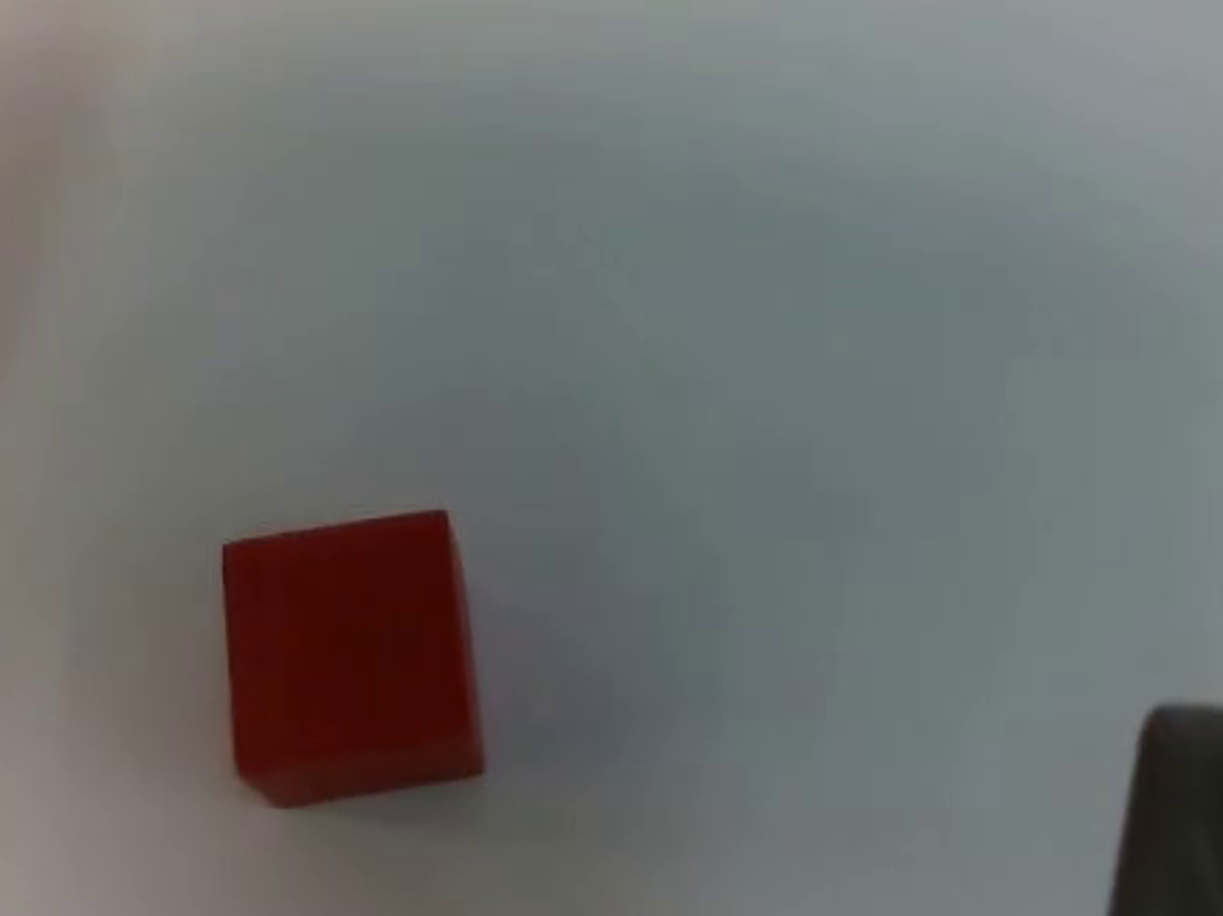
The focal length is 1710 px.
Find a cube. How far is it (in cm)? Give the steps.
Pixel: (353, 655)
Edges: (328, 528), (367, 793)
Size in the image = √((367 - 328)² + (793 - 528)²) = 268 px
Physical size ≈ 6.1 cm
Distance = focal length × physical size / size in the image = 1710 × 6.1 / 268 = 38.9 cm
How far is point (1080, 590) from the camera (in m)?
0.414
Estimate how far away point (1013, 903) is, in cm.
38.5
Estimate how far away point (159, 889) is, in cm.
38.7
